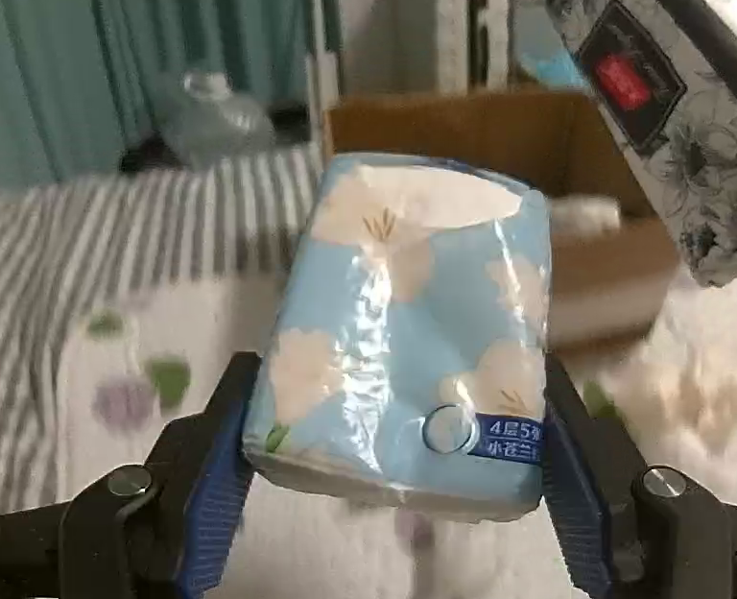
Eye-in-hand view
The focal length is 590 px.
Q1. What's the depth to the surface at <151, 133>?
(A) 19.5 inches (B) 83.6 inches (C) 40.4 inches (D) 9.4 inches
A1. (B)

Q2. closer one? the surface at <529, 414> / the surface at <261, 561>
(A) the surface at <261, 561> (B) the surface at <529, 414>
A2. (B)

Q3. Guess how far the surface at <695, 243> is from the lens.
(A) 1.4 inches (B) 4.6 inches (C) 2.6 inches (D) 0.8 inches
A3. (B)

